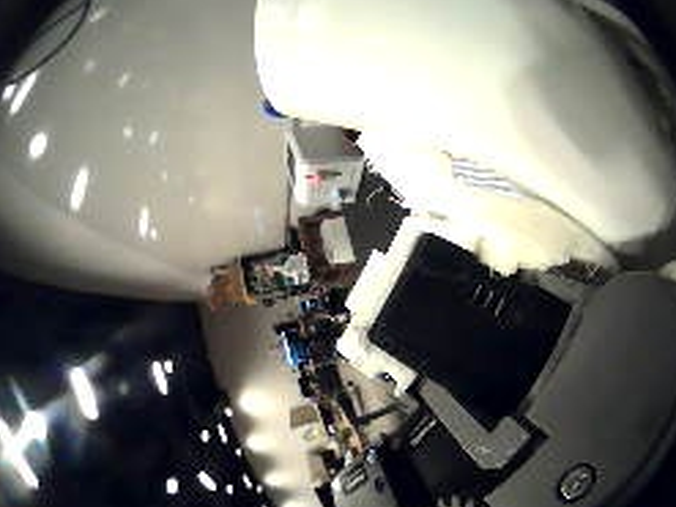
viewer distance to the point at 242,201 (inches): 47
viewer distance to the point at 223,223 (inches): 55
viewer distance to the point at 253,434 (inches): 183
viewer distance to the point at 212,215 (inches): 49
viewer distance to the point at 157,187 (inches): 32
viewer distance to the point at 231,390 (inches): 205
